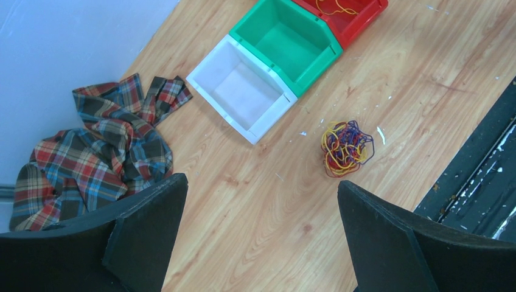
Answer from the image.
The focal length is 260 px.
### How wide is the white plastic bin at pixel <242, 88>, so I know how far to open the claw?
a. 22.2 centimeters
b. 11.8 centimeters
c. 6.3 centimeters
b. 11.8 centimeters

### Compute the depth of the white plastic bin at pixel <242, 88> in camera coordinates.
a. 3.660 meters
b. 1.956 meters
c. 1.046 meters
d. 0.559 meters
d. 0.559 meters

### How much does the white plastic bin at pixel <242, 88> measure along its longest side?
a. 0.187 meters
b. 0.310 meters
a. 0.187 meters

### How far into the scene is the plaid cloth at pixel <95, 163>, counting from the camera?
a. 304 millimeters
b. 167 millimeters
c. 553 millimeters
c. 553 millimeters

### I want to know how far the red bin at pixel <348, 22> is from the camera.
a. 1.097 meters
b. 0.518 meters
b. 0.518 meters

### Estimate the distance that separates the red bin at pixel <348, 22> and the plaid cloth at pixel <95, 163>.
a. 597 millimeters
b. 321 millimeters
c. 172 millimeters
a. 597 millimeters

